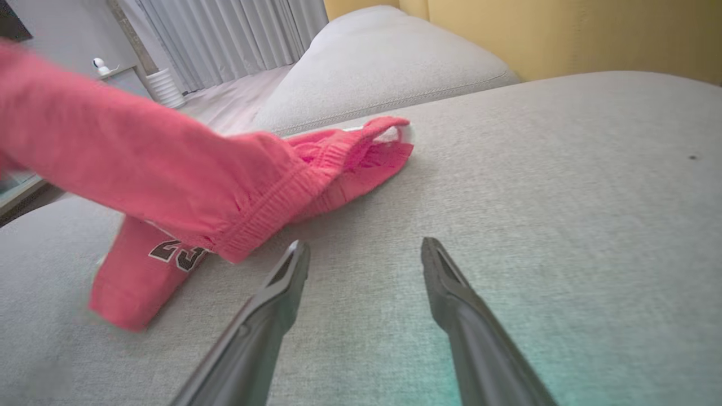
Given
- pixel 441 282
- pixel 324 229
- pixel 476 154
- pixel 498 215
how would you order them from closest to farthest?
pixel 441 282, pixel 498 215, pixel 324 229, pixel 476 154

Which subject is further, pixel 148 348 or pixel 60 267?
pixel 60 267

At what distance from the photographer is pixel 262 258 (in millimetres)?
180

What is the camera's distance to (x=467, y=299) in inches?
2.97

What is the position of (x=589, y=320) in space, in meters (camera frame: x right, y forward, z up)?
(0.096, 0.113, -0.040)

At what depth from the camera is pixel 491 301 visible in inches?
5.04

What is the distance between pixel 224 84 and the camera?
3.277 m

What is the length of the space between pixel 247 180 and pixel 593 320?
6.86 inches

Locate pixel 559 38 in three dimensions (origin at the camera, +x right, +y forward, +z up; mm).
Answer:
(318, 429, 301)

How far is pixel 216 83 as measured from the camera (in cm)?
342.3

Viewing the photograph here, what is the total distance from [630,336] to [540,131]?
174mm

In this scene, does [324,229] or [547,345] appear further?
[324,229]

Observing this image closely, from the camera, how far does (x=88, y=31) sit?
7.417 ft

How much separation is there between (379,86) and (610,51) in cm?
36.3

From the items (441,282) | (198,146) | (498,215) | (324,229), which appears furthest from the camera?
(324,229)

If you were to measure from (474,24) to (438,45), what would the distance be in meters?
0.214

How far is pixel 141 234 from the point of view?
17.3 cm

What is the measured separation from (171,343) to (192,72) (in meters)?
4.229

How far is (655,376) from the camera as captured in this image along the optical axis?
9.5 cm

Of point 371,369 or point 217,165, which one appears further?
point 217,165

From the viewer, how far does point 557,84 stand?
307mm

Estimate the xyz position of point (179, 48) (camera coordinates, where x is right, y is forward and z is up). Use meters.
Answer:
(-2.150, 3.176, 2.091)

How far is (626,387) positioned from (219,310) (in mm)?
189
